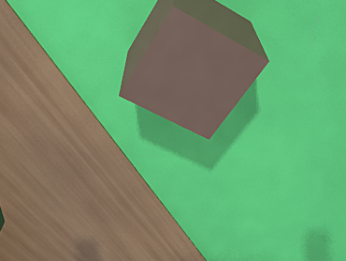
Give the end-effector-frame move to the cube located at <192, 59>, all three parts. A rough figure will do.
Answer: 0 centimetres to the right, 2 centimetres up, 4 centimetres forward
